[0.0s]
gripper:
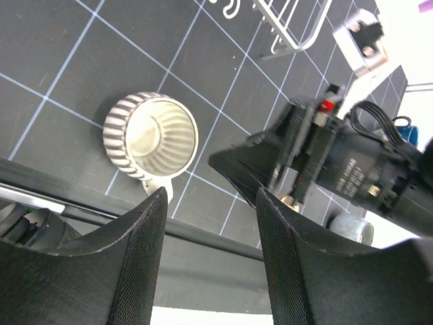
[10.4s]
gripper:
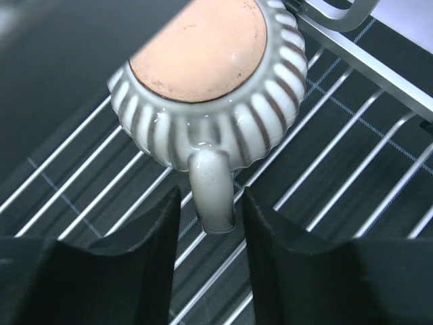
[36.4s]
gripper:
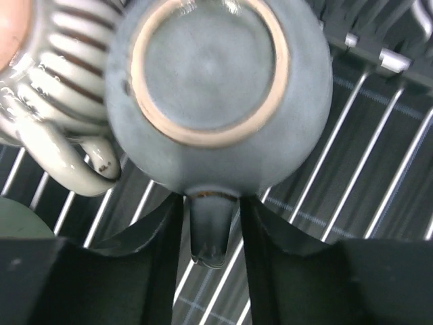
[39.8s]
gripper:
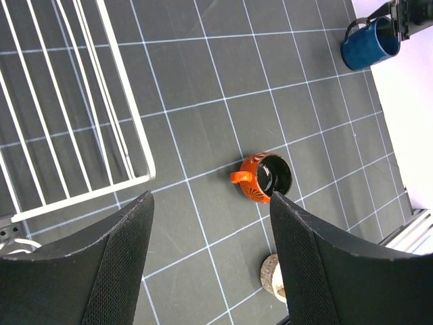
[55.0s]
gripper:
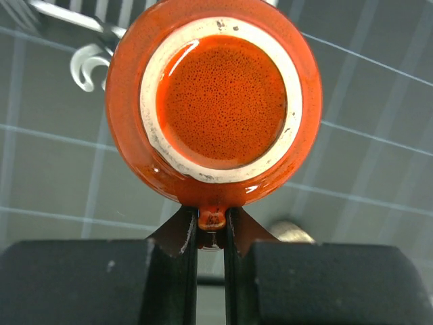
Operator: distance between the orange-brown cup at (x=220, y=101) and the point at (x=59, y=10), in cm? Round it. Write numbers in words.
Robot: twenty-four centimetres
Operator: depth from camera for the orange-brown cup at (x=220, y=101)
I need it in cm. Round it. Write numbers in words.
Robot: ten centimetres
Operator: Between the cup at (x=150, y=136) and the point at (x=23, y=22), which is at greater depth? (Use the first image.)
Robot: the cup at (x=150, y=136)
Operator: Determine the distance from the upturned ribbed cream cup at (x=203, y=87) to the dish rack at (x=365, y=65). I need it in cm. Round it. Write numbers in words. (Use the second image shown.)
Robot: twelve centimetres
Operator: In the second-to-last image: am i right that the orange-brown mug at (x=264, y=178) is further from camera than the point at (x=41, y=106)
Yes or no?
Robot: yes
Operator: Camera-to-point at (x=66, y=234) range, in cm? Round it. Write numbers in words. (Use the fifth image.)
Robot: thirty-seven centimetres
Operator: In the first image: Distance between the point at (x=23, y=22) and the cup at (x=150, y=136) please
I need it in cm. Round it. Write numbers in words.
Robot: seventeen centimetres
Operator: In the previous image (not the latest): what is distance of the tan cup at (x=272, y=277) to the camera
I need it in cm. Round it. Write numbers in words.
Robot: forty-two centimetres
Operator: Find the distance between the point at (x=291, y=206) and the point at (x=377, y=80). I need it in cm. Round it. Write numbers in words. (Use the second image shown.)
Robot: eleven centimetres
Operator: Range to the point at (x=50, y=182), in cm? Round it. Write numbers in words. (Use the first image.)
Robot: twenty-nine centimetres
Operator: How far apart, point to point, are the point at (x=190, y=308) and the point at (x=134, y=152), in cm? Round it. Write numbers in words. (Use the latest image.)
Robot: six centimetres
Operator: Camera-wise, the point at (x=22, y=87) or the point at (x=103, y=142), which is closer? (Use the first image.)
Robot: the point at (x=22, y=87)
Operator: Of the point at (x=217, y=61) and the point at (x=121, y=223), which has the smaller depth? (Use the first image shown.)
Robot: the point at (x=121, y=223)
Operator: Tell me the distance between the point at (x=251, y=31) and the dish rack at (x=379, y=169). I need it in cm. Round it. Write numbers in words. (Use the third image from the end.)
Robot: seventeen centimetres
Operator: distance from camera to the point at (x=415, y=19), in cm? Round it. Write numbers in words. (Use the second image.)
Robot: twenty-three centimetres
